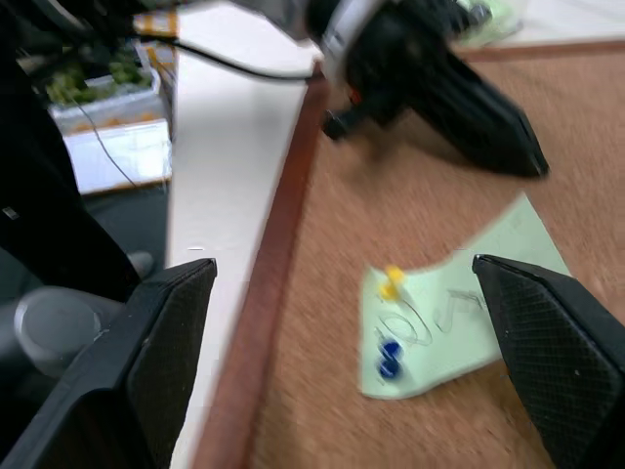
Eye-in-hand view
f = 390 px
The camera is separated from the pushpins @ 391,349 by 12.7 centimetres.
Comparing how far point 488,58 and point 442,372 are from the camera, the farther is point 488,58.
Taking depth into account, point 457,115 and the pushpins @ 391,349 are 11.5 centimetres apart.
